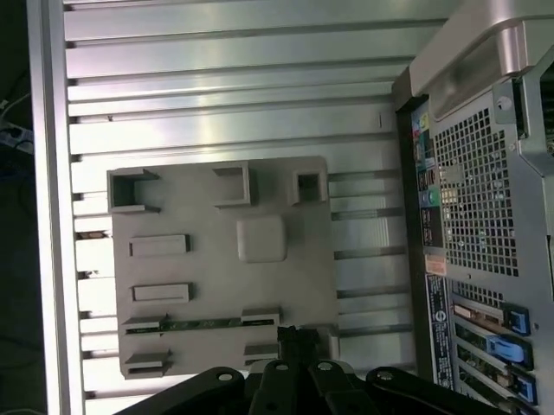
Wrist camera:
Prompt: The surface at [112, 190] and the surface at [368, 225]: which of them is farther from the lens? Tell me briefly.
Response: The surface at [368, 225], by depth.

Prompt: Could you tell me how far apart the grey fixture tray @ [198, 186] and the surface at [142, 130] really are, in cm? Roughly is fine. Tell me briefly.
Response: My estimate is 8 centimetres.

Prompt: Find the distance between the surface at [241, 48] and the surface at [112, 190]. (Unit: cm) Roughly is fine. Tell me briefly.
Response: I get 19 centimetres.

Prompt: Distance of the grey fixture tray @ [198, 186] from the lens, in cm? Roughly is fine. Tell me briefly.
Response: Its depth is about 34 centimetres.

